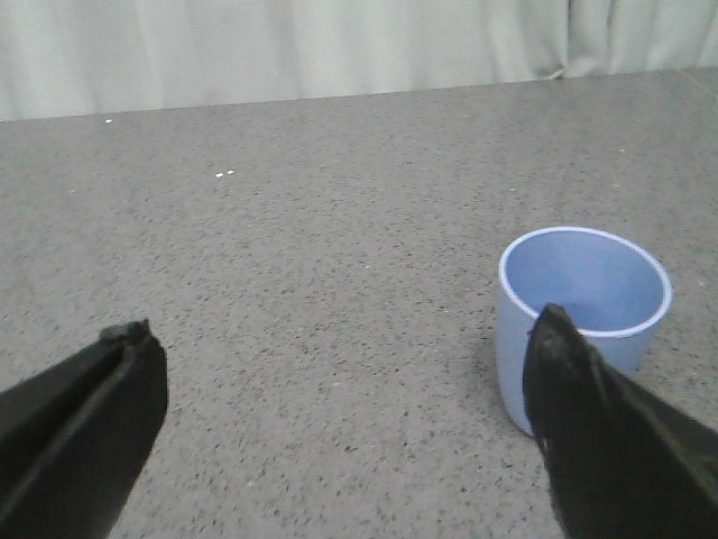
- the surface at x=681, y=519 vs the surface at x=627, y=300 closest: the surface at x=681, y=519
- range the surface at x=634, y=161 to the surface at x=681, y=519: 54.9cm
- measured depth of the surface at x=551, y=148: 57.8cm
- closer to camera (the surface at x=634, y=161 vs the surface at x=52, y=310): the surface at x=52, y=310
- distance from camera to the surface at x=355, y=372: 36.2cm
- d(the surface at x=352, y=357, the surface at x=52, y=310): 24.0cm
